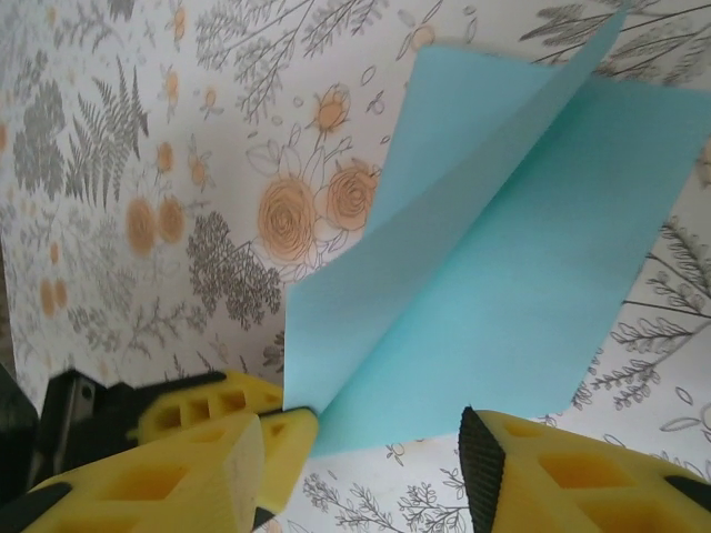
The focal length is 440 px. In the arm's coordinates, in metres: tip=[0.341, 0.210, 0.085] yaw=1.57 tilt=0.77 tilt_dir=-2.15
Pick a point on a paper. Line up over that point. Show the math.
Paper: pixel (490, 289)
Spot straight below the gripper: (495, 359)
Offset right in the picture ≈ -0.001 m
Offset up in the picture ≈ 0.024 m
Picture right, in the arm's axes = (cos(yaw), sin(yaw)) = (cos(1.57), sin(1.57)) = (0.001, 1.000)
Picture up, in the arm's axes = (-sin(yaw), cos(yaw)) = (-1.000, 0.001)
Move = offset right × picture right + offset up × picture up = -0.001 × (0.001, 1.000) + 0.024 × (-1.000, 0.001) = (-0.024, -0.001) m
New position = tip + move = (0.341, 0.210) + (-0.024, -0.001) = (0.317, 0.209) m
Length of the move = √((-0.024)² + (-0.001)²) = 0.024 m
Lined up before moving (within 0.02 m)? 0.024 ≥ 0.02, so no
